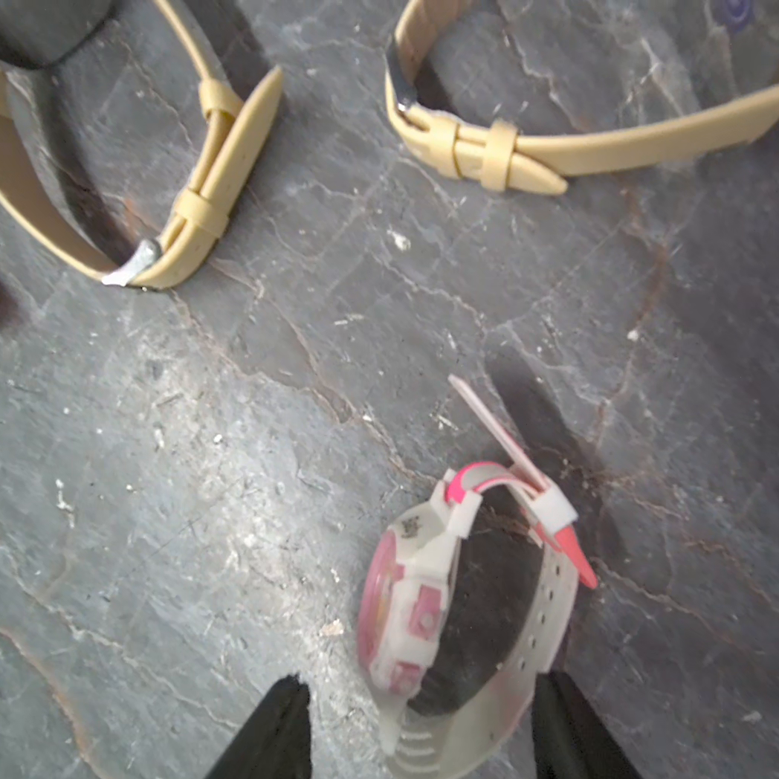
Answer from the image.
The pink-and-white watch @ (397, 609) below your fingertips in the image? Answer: No
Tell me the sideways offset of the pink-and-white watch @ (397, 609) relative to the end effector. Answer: 0.4 cm left
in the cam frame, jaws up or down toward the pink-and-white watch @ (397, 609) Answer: Up
